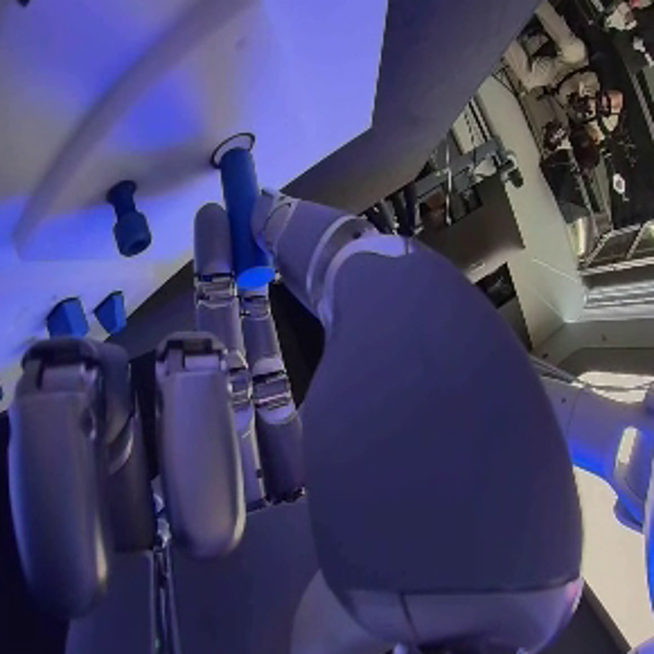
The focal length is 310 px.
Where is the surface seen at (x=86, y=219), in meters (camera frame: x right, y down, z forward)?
(-0.092, -0.032, 0.092)

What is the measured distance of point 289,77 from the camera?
0.352ft

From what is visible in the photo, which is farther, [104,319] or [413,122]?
[413,122]

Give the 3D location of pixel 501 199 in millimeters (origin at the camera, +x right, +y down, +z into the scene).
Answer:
(824, -476, 1245)

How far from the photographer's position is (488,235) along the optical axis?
1283 millimetres

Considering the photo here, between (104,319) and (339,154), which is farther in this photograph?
(339,154)

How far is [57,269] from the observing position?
0.10m

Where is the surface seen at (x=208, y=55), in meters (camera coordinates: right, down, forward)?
(-0.034, -0.063, 0.070)

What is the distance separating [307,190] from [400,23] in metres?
0.17

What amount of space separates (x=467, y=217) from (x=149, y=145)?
1463 mm

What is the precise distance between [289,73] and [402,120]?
0.582 feet

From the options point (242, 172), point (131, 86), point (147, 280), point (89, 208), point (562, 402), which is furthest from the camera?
point (562, 402)

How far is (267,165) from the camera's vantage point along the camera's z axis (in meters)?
0.17

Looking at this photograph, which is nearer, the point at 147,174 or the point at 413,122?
the point at 147,174

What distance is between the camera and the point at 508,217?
4.066 feet

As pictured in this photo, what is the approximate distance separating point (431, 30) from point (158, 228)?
17.2 centimetres

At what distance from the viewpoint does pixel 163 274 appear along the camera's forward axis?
21.1 cm

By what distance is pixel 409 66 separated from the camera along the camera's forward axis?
0.16m

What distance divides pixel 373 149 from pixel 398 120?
1.65 inches

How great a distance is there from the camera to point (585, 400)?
0.33 m

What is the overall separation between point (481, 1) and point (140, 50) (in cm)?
17.4

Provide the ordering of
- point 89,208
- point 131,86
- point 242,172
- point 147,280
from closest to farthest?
point 131,86 < point 89,208 < point 242,172 < point 147,280

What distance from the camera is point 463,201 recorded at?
4.287ft
